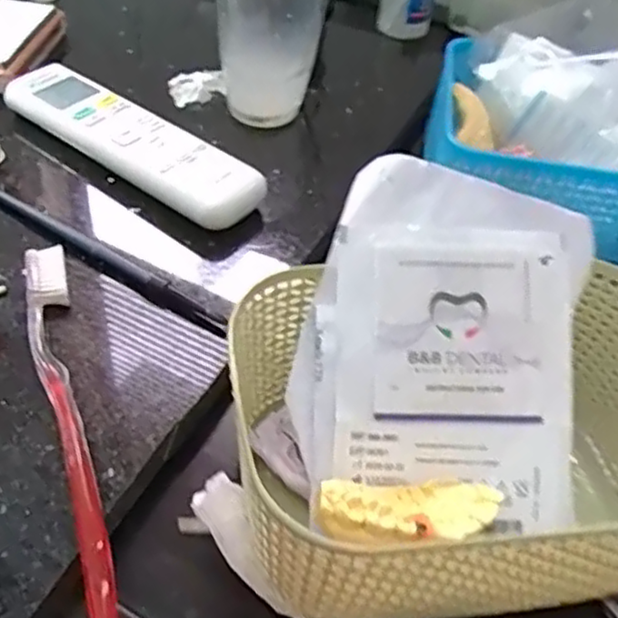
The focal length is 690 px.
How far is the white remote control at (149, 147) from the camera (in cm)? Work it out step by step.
Opposite edges: (12, 79), (252, 211)
Real size across the line of sight ≈ 15.9 cm
Apparent size = √((252 - 12)² + (211 - 79)²) = 274 px
Distance from the camera = focal length × real size / apparent size = 690 × 15.9 / 274 = 40.0 cm
